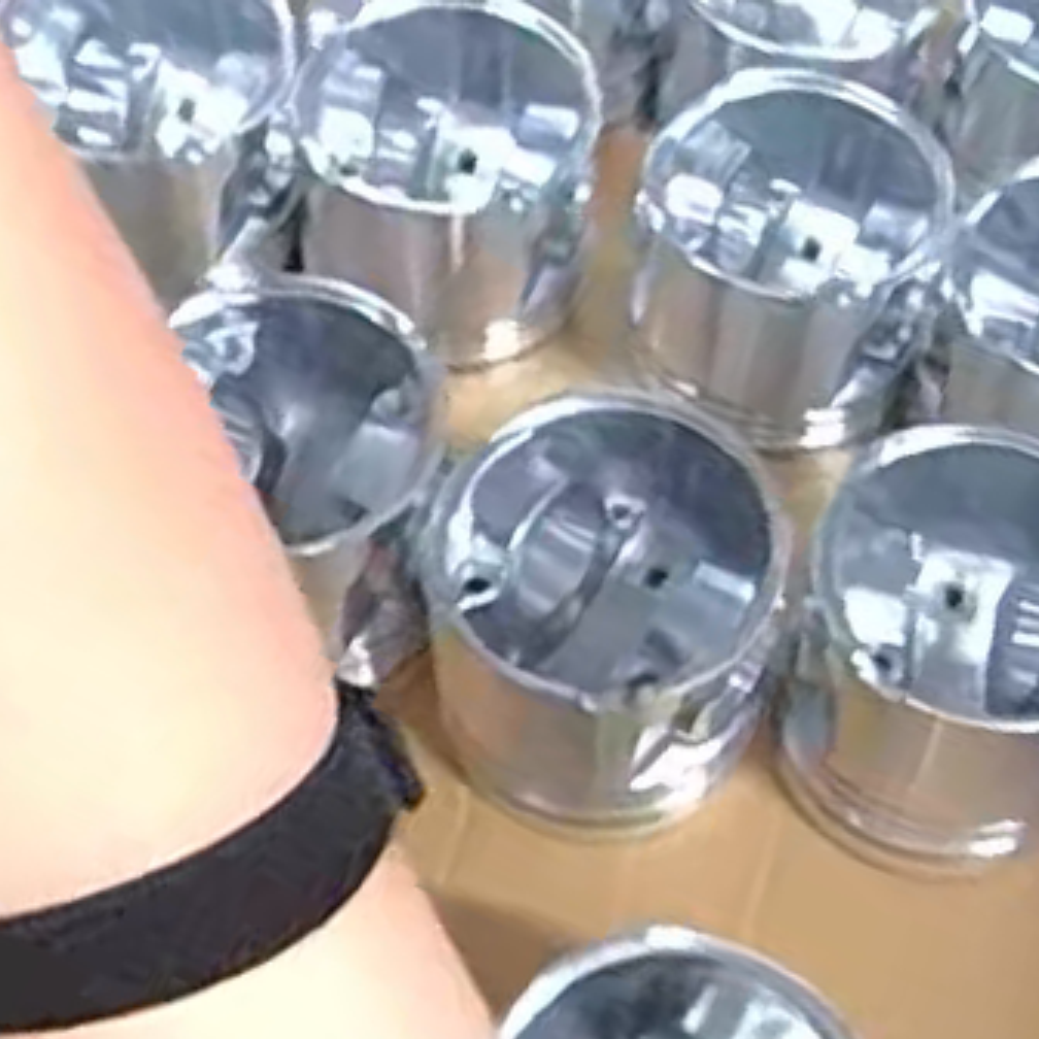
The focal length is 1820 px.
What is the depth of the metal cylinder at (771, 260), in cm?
58.3
